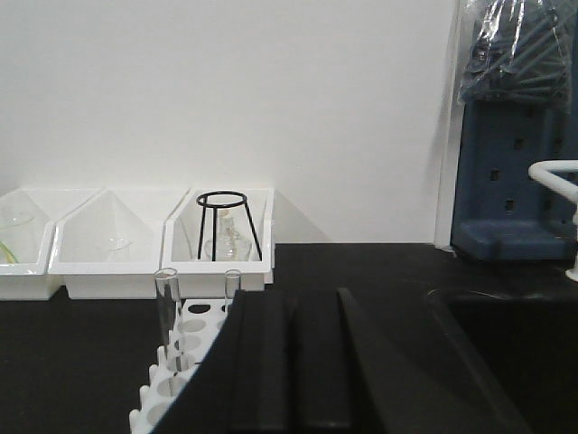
camera depth of the blue stand near (515, 181) - 81 cm
distance from camera to the rack near (160, 365) - 37 cm
closer to viewer the surface at (516, 155) vs the surface at (304, 385) - the surface at (304, 385)
z offset the surface at (302, 135) from the surface at (442, 393) - 74 cm
